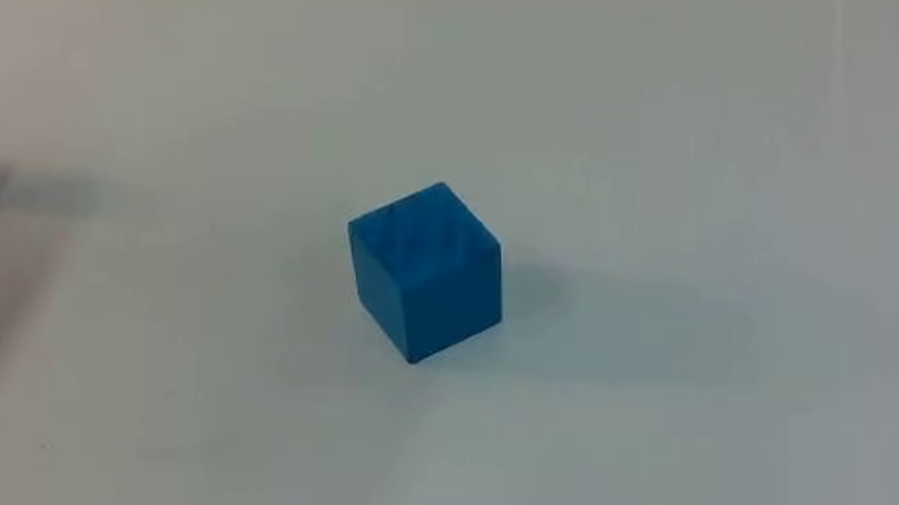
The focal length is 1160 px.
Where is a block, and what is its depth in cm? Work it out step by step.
Position in the image: (427, 261)
Edge pixels: (397, 201), (460, 339)
Span in the image = sqrt((460 - 397)^2 + (339 - 201)^2) = 152 px
True span: about 6.5 cm
Depth = focal length * true span / span in the image = 1160 * 6.5 / 152 = 49.6 cm
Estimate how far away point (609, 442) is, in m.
0.476
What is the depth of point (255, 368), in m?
0.512
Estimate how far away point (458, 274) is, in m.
0.480
